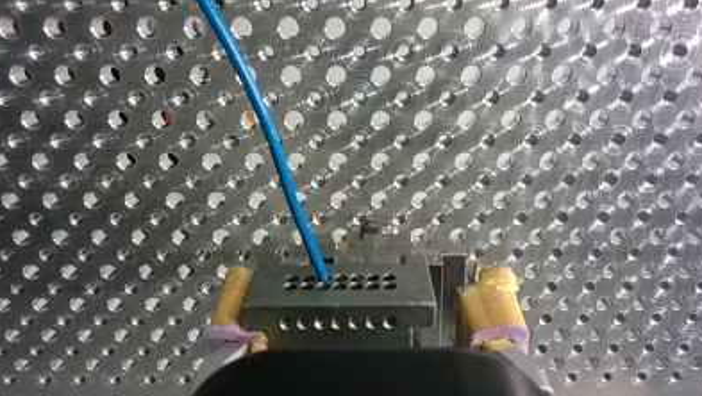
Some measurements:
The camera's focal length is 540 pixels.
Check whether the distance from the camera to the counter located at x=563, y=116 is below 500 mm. yes
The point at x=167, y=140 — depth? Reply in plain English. 264 mm, roughly.
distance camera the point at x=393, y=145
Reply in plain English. Approximately 265 mm.
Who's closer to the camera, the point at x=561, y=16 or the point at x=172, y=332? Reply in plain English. The point at x=561, y=16 sits closer.
